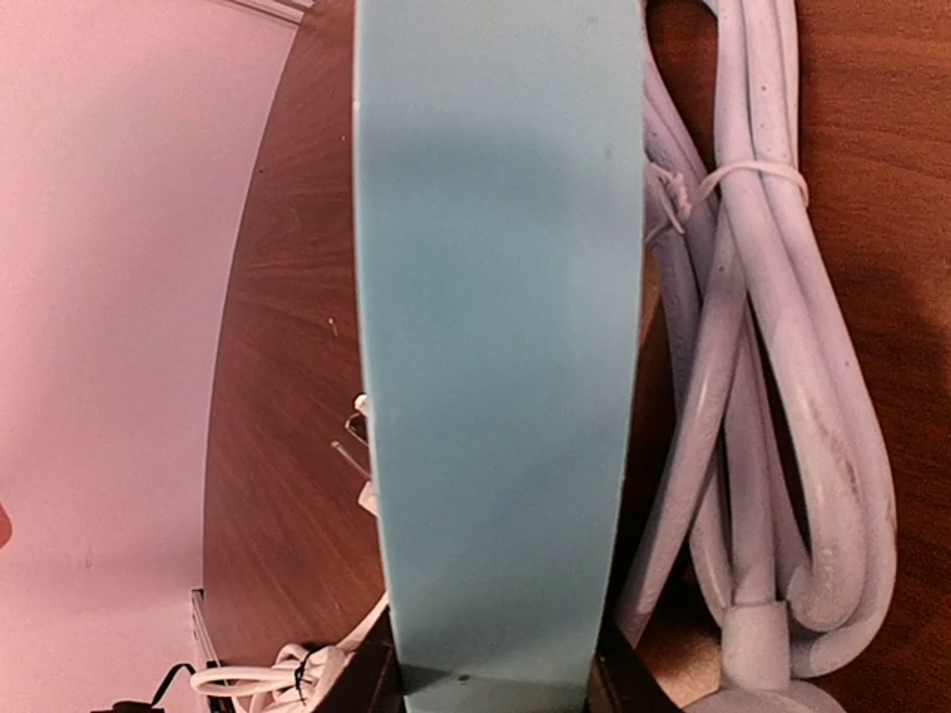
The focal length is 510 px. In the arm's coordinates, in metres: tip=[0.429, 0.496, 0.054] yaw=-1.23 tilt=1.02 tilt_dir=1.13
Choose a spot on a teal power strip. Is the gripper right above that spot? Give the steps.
Teal power strip: at (497, 107)
Where the gripper would land: (595, 591)
Error right in the image ≈ 0.047 m (measured parallel to the ground, though from here the point appears left of the landing spot)
Error up in the image ≈ 0.068 m
Image right, in the arm's axes = (cos(yaw), sin(yaw)) = (cos(-1.23), sin(-1.23)) = (0.334, -0.942)
Image up, in the arm's axes = (-sin(yaw), cos(yaw)) = (0.942, 0.334)
Move = error right * image right + error up * image up = 0.047 * (0.334, -0.942) + 0.068 * (0.942, 0.334) = (0.080, -0.022) m
Goal = tip + move = (0.429, 0.496) + (0.080, -0.022) = (0.509, 0.474) m
Length of the move = sqrt(0.080^2 + (-0.022)^2) = 0.083 m
Lined up (within 0.02 m)? 0.083 >= 0.02, so no
